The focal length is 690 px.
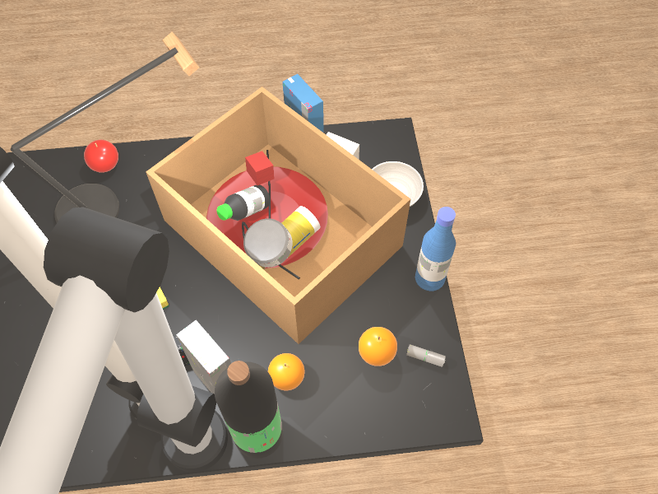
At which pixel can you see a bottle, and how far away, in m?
[437, 252], 1.247 m

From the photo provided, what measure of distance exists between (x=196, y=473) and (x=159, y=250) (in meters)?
0.618

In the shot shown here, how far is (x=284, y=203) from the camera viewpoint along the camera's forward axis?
4.816ft

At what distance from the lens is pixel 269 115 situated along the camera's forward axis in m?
1.456

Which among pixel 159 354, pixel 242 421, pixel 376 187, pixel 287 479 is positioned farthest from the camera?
pixel 287 479

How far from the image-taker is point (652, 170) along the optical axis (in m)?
2.291

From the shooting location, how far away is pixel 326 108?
2430 mm

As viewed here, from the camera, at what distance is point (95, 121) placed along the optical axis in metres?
2.402

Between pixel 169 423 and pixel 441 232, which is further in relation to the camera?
pixel 441 232

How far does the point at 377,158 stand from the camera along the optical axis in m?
1.537

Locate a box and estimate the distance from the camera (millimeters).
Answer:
(203, 354), 1118 millimeters

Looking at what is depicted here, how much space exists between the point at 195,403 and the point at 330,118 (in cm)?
154.3

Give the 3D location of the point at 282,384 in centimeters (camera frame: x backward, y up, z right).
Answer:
(-122.7, -24.4, -8.2)

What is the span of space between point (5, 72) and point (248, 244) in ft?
5.729

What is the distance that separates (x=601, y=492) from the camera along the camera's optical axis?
5.816ft

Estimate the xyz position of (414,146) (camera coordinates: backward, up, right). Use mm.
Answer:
(-1553, 224, 191)

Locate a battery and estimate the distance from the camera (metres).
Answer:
[426,355], 1.280 metres

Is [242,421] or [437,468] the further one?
[437,468]

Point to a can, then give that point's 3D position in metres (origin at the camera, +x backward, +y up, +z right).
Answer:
(267, 243), at (-1.249, 0.007, -0.110)

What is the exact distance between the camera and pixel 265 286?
4.019 ft

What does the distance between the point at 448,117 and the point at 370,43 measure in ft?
1.460
